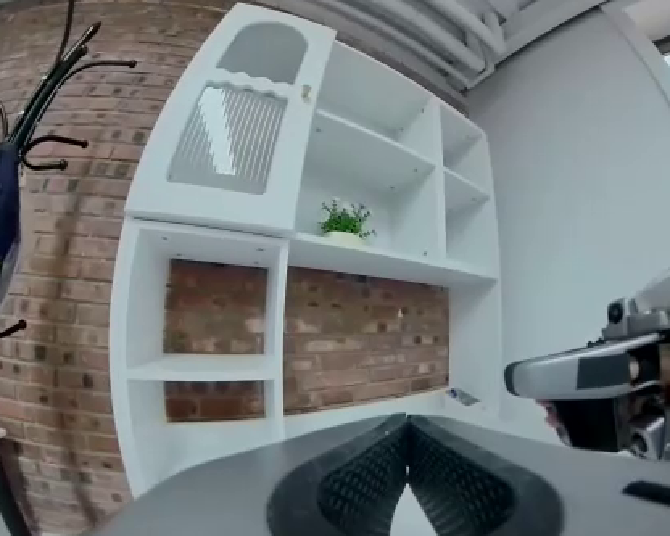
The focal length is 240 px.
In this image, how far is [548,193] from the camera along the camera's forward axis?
81.9cm

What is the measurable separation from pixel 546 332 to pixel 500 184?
821 mm

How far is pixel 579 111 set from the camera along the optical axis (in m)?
0.675

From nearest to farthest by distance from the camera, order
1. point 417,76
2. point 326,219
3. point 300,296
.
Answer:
point 326,219
point 300,296
point 417,76

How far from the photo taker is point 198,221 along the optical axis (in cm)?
42.3

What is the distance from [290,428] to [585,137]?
5.263 ft

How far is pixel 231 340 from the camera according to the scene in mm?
688

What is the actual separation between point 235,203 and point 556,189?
1.218 m

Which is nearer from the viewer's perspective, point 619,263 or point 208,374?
point 208,374

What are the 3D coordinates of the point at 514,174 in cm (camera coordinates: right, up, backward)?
(89.2, 52.0, -100.5)

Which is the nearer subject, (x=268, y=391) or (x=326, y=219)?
(x=268, y=391)

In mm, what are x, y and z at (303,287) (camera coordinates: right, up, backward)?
(-100, -60, -787)

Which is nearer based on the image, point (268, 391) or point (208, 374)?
point (208, 374)

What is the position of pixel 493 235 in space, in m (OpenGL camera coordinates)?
(0.566, 0.132, -0.760)

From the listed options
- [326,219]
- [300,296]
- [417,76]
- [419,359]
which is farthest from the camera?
[417,76]

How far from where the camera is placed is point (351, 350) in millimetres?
809

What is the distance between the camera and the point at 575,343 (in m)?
0.617

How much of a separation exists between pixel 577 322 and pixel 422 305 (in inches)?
25.80

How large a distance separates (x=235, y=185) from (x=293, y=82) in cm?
29.8

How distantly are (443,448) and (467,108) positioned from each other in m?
1.965

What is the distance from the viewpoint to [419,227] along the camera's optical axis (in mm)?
721

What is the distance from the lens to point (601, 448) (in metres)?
0.083

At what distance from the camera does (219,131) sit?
0.465 meters
